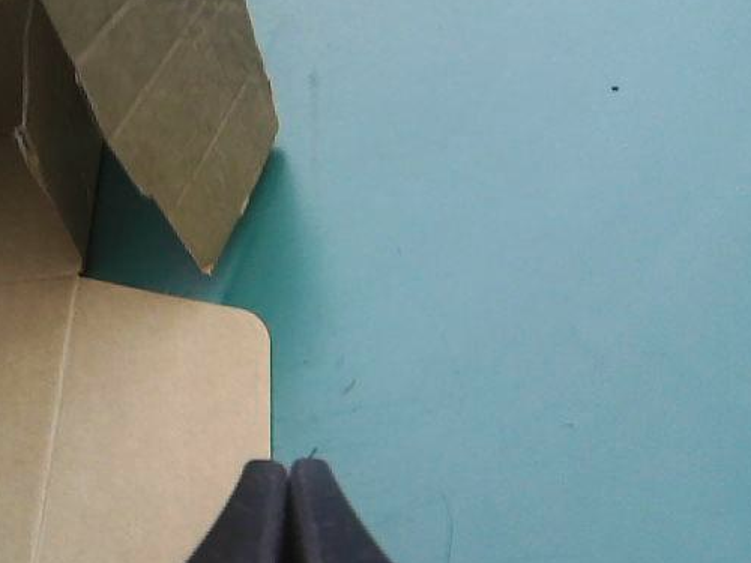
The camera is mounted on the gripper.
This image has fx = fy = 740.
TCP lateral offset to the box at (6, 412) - Left by 4.9 inches
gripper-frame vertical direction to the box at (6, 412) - Down
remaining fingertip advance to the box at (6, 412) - 7.7 inches
